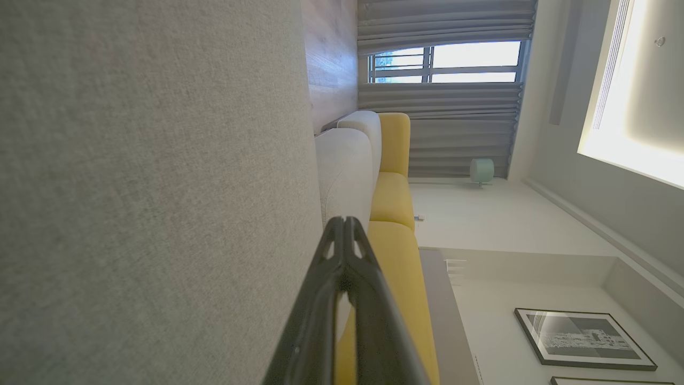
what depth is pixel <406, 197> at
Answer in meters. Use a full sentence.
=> Relative to the camera, pixel <406, 197> sits at a depth of 2.23 meters.
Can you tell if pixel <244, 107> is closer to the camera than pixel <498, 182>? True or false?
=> true
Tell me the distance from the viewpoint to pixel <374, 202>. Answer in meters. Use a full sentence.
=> The camera sees pixel <374, 202> at a depth of 2.01 meters.
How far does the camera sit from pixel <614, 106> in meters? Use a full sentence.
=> The depth of pixel <614, 106> is 2.16 meters.
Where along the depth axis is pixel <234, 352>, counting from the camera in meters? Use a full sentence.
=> The z-distance from the camera to pixel <234, 352> is 0.18 meters.
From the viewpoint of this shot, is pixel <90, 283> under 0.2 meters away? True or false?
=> true
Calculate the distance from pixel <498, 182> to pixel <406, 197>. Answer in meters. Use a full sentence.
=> Pixel <406, 197> lies at a distance from pixel <498, 182> of about 1.97 meters.
